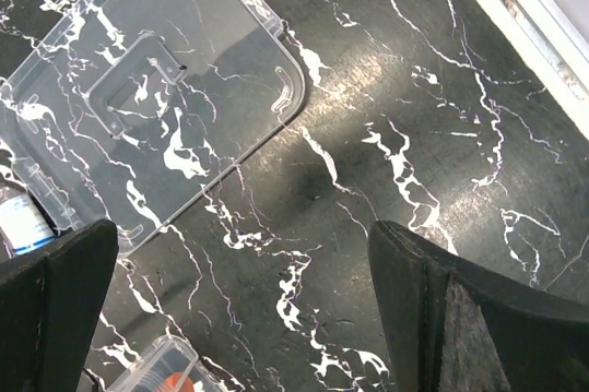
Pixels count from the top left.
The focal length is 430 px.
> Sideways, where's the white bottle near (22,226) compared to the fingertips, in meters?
left: 0.191 meters
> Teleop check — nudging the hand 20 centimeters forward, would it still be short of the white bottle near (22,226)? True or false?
false
